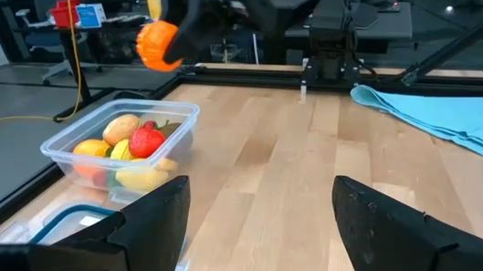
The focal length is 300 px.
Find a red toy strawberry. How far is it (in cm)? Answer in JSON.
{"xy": [147, 138], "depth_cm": 37.8}
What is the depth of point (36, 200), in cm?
39.1
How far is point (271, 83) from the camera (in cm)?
68.1
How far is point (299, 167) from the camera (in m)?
0.417
